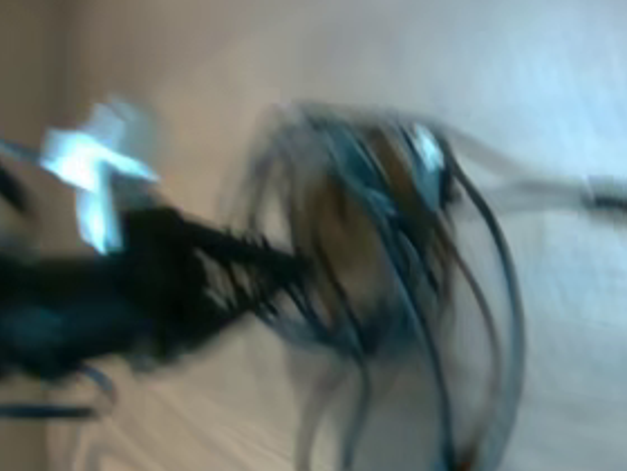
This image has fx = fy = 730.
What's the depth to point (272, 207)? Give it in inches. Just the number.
17.7
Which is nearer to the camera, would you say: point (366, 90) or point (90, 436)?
point (366, 90)
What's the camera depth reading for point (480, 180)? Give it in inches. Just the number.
11.9
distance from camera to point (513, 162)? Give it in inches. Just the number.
11.3
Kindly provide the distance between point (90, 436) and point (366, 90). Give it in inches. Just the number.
20.6
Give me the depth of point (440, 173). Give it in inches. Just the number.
12.8
